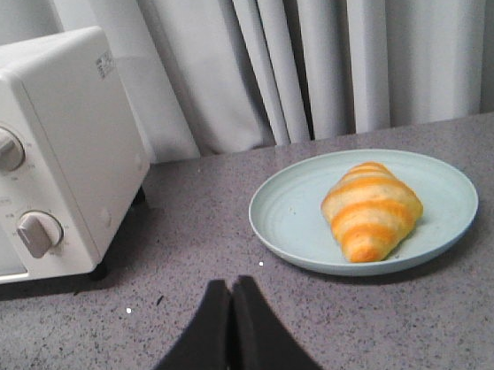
1. Is the bread outside the sphere of radius 10 cm centered on the gripper fingertips?
(A) Yes (B) No
A
2. Is moving the gripper left a move toward the pale blue plate at x=288, y=221?
(A) Yes (B) No
B
3. In the direction the gripper is pointing, would moving 16 cm leave the fingertips short of the pale blue plate at x=288, y=221?
(A) Yes (B) No
A
